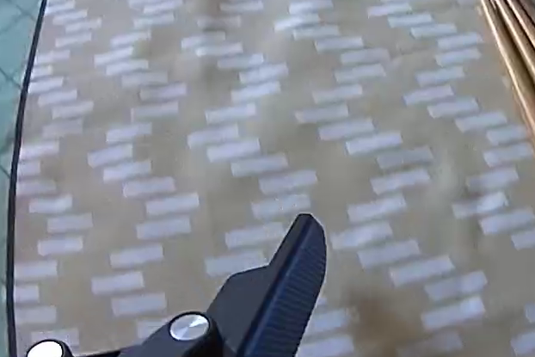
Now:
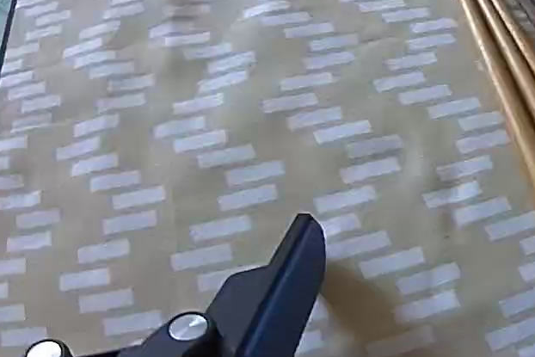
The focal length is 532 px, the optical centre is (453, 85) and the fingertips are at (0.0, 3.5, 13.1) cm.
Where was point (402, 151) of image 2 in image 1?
[432, 163]
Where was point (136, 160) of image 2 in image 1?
[169, 167]
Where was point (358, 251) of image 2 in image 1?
[389, 259]
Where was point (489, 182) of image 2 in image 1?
[515, 193]
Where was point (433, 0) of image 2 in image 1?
[459, 16]
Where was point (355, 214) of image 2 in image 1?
[387, 223]
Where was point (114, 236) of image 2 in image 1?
[148, 241]
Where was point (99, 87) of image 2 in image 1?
[131, 95]
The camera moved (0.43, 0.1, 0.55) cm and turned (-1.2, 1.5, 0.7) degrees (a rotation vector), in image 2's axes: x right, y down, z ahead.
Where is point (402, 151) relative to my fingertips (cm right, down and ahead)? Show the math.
In image 1: (432, 163)
Lens distortion: small
With the camera's turn undone = (432, 163) rotated by (1.2, -1.5, -0.7) degrees = (419, 152)
Disparity in x = 419 - 402 = 17 px
Pixels from centre = 419 - 453 = -34 px
Depth = (focal length * move right - pixels from centre * move ahead) / disparity = (532 * 0.43 - (-34) * 0.55) / 17 = (228.76 - (-18.7)) / 17 = 247.46 / 17 = 14.6 cm
Right of the camera = (x - centre x) * depth / focal length = (402 - 453) * 14.6 / 532 = -1.4 cm
Down from the camera = (y - centre y) * depth / focal length = (151 - 85) * 14.6 / 532 = 1.8 cm
From the fingertips = (right, down, depth) - fingertips = (-1.4, 1.8, 14.6) - (0.0, 3.5, 13.1) = (-1.4, -1.7, 1.5) cm
Between the fingers? no
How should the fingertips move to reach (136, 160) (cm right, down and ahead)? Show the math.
In image 1: (169, 167)
Lens distortion: too large to triangulate
Estimated depth ≈ 12.9 cm
Right of the camera ≈ -8.9 cm
Down from the camera ≈ 2.1 cm
From the fingertips = (right, down, depth) - fingertips = (-8.9, 2.1, 12.9) - (0.0, 3.5, 13.1) = (-8.9, -1.4, -0.2) cm
Between the fingers? no
